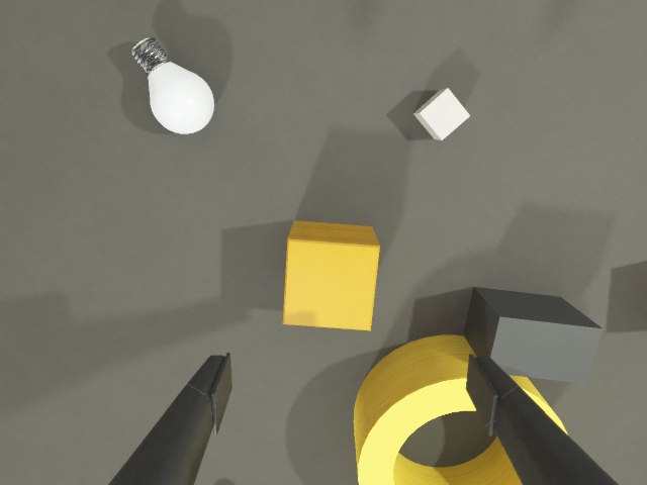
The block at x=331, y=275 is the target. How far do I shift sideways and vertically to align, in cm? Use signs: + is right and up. (-0.5, 1.1)
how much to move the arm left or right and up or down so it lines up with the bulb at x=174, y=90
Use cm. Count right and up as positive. (-7.8, 9.6)
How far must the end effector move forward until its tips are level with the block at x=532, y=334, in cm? 6.4
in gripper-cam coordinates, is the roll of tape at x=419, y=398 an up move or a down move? down
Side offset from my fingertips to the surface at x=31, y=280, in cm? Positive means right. -18.1
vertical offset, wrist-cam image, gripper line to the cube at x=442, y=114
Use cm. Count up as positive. 8.5
